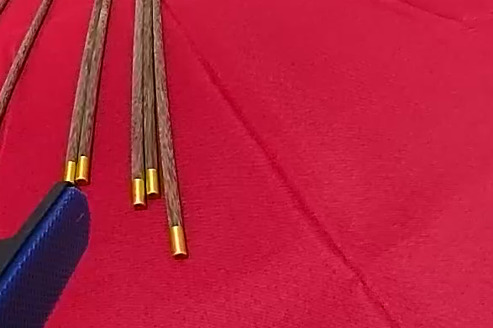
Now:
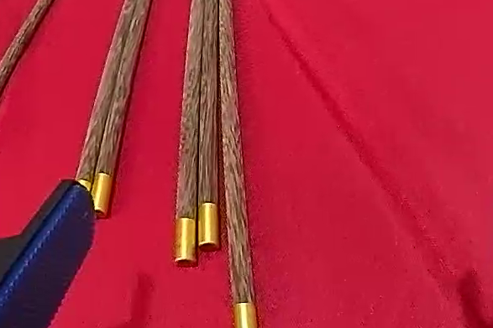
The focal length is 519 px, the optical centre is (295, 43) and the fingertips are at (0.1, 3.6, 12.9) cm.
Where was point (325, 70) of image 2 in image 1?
[228, 80]
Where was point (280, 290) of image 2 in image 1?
[200, 221]
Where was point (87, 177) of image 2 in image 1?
[73, 160]
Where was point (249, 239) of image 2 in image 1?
[178, 189]
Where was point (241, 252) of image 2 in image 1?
[174, 196]
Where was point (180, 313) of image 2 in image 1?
[133, 241]
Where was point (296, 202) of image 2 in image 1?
[208, 166]
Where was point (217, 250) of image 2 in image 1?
[158, 197]
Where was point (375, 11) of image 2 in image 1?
[266, 35]
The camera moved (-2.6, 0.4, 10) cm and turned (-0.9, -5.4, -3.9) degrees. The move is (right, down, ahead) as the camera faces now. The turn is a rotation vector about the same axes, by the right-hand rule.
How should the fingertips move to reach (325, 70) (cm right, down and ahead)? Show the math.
In image 1: (228, 80)
Lens distortion: small
Corrected for the turn = (228, 80) rotated by (0.9, 5.4, 3.9) degrees = (275, 69)
Shift in x = 275 - 325 = -50 px
Pixels from centre = 275 - 295 = -20 px
Depth = (focal length · move right - pixels from centre · move ahead) / shift = (519 · (-2.6) - (-20) · 10) / (-50) = (-1349.4 - (-200)) / (-50) = -1149.4 / (-50) = 23.0 cm
Right of the camera = (x - centre x) · depth / focal length = (325 - 295) · 23.0 / 519 = 1.3 cm
Down from the camera = (y - centre y) · depth / focal length = (70 - 43) · 23.0 / 519 = 1.2 cm
From the fingertips = (right, down, depth) - fingertips = (1.3, 1.2, 23.0) - (0.1, 3.6, 12.9) = (1.2, -2.4, 10.1) cm
If I closed now, would that point be between the fingertips? no
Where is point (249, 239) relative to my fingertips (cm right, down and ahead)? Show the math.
In image 1: (178, 189)
Lens distortion: significant, but it mostly cancels in the depth
Corrected for the turn = (178, 189) rotated by (0.9, 5.4, 3.9) degrees = (220, 171)
Shift in y = 171 - 239 = -68 px
Pixels from centre = 171 - 43 = 128 px
Depth = (focal length · move down - pixels from centre · move ahead) / shift = (519 · 0.4 - 128 · 10) / (-68) = (207.6 - 1280) / (-68) = -1072.4 / (-68) = 15.8 cm
Right of the camera ≈ -1.5 cm
Down from the camera ≈ 6.3 cm
From the fingertips = (right, down, depth) - fingertips = (-1.5, 6.3, 15.8) - (0.1, 3.6, 12.9) = (-1.6, 2.7, 2.9) cm
If I closed now, would that point be between the fingertips? no
